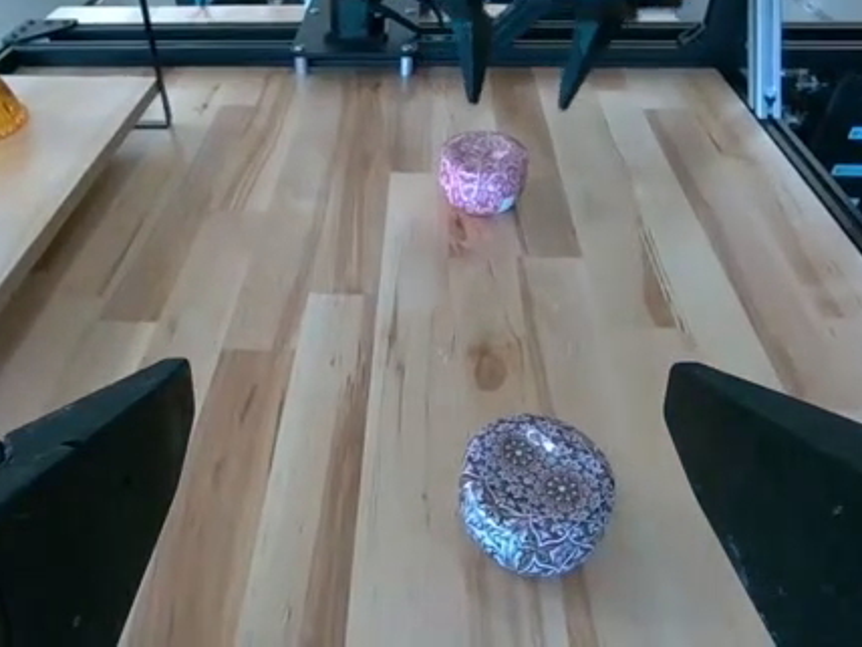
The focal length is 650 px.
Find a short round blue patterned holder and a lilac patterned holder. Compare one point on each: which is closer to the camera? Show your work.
Short round blue patterned holder: pixel (536, 486), depth ≈ 26.3 cm
Lilac patterned holder: pixel (482, 156), depth ≈ 45.9 cm
Depths: 26.3 < 45.9
Closer: short round blue patterned holder
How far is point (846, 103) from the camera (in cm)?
69.1
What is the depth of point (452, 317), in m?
0.40
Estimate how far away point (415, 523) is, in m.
0.30
